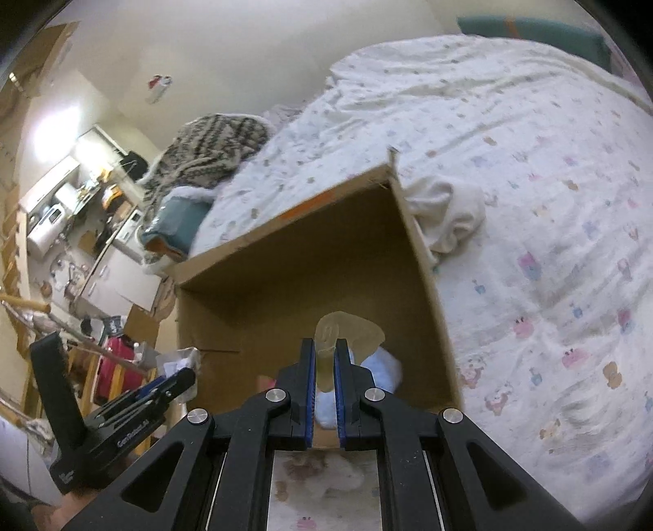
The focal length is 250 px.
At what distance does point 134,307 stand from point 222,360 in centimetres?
215.7

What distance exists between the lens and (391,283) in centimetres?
25.8

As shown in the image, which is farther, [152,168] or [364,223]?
[152,168]

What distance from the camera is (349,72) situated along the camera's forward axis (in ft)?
2.92

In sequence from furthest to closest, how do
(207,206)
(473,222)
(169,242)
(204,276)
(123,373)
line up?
1. (123,373)
2. (207,206)
3. (169,242)
4. (204,276)
5. (473,222)

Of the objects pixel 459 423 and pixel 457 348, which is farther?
pixel 457 348

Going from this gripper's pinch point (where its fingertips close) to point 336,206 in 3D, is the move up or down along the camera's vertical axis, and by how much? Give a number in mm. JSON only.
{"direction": "up", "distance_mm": 98}

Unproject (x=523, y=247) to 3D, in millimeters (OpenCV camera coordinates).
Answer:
(217, -39, 210)

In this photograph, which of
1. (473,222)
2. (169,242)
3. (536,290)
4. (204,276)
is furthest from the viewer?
(169,242)

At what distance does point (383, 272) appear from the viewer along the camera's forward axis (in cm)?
26.6

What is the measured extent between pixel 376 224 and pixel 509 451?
0.24m

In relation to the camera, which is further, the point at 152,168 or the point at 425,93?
the point at 152,168

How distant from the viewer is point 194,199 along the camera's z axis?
64.8 centimetres

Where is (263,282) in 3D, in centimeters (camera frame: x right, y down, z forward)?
(-7.9, -0.1, 32.1)

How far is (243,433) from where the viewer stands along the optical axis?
0.06m

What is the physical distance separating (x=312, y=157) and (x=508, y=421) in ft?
2.60

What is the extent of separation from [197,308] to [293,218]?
0.19m

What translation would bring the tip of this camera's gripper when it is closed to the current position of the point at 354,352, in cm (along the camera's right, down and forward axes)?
(1.5, 0.2, 0.9)

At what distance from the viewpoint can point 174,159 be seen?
2.555ft

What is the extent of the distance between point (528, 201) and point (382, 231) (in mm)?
201

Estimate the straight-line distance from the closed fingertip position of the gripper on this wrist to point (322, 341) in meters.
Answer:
0.008

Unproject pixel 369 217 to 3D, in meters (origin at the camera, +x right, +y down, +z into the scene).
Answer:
(0.039, -0.058, 0.214)

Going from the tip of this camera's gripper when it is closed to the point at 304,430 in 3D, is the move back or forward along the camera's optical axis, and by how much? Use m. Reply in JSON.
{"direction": "back", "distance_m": 0.060}

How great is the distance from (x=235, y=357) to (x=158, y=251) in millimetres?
414

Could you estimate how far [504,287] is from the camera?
212 millimetres

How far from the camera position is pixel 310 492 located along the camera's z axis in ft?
0.67

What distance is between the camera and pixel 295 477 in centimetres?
20.0
